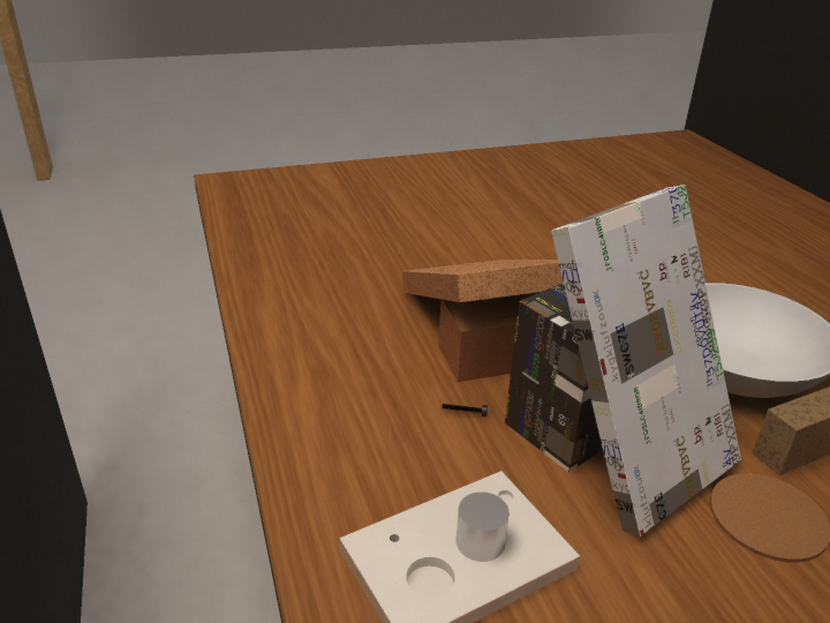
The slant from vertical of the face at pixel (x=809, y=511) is 90°.
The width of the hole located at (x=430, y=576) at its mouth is 4 cm.
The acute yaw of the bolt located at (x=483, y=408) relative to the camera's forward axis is 83°.
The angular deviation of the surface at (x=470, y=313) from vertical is 90°.
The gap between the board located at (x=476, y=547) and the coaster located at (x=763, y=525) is 13 cm.
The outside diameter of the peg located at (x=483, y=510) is 4 cm.
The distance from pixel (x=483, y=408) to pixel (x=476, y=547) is 19 cm.
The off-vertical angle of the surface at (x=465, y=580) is 90°.
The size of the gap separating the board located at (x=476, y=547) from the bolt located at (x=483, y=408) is 9 cm.
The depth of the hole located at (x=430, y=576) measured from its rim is 1 cm.
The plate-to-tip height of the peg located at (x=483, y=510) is 3 cm.
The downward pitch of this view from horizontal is 32°.
